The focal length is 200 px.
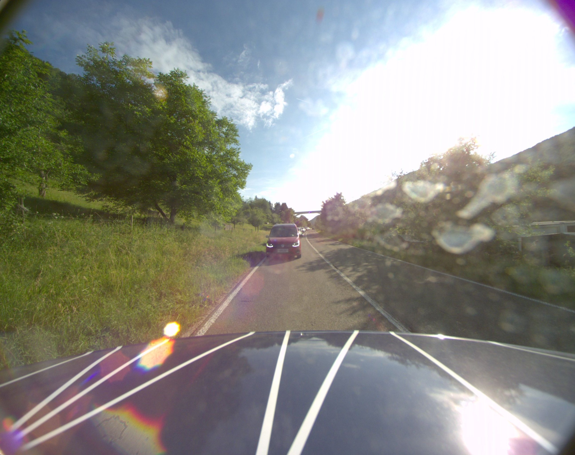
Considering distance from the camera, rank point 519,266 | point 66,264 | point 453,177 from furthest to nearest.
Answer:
point 453,177 → point 519,266 → point 66,264

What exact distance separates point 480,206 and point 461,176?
1443 millimetres

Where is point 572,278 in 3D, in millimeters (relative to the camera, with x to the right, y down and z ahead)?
(6894, 1172, 4905)

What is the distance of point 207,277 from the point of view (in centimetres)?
592

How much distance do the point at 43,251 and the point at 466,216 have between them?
1355 cm

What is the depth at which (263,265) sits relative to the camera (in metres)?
9.16

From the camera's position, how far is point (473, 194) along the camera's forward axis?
762cm

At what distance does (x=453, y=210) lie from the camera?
7965 mm

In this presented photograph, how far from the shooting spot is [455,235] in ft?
24.2

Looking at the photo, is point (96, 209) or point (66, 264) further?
point (96, 209)

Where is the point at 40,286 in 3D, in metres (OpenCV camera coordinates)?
(-4.73, 1.08, 3.85)

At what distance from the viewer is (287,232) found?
514 inches

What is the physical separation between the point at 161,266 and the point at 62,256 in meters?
2.31

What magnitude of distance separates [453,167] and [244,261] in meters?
10.3

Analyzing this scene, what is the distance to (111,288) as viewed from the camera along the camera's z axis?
4300mm

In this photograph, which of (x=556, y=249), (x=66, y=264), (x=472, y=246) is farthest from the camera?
(x=472, y=246)

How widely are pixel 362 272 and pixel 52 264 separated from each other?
8558mm

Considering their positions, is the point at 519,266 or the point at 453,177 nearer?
the point at 519,266

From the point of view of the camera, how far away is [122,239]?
749 centimetres

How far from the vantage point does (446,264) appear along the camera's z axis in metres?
6.79

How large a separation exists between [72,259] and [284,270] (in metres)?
6.00

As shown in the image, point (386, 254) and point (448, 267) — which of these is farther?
point (386, 254)

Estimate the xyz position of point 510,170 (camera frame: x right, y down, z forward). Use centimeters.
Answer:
(822, -219, 747)
